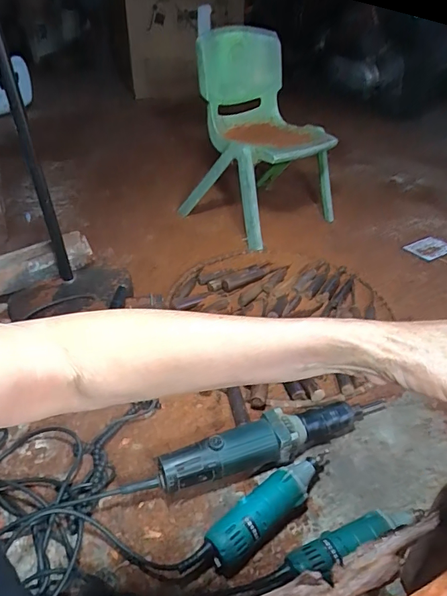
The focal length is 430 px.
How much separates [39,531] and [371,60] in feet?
8.022

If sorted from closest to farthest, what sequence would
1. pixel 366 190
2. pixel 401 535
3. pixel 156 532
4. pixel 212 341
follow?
1. pixel 212 341
2. pixel 401 535
3. pixel 156 532
4. pixel 366 190

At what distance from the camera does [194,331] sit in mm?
316

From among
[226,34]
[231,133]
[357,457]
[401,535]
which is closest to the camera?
[401,535]

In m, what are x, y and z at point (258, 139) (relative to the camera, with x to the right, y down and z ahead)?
(0.107, -0.482, 1.324)

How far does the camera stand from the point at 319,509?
0.630m

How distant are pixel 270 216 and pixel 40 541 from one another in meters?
1.109

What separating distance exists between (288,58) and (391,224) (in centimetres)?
110.8

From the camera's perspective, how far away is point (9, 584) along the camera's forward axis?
10.62 inches

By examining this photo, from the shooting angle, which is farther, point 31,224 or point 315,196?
point 315,196

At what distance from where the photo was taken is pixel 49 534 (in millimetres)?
592

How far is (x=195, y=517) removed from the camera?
617 millimetres

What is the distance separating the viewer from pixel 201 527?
60.4 centimetres

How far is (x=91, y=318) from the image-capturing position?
319 mm

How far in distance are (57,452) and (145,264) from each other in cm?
62.0

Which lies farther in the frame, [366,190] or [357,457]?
[366,190]

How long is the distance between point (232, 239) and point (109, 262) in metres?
0.372

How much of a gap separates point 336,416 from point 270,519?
0.207 meters

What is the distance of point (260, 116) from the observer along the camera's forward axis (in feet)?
4.307

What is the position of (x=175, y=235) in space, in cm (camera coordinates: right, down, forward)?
(-14.2, -18.4, 128.6)

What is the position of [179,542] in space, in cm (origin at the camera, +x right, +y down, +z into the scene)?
(-6.0, 33.4, 59.2)

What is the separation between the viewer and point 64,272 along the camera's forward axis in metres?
1.008

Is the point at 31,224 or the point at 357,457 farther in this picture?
the point at 31,224
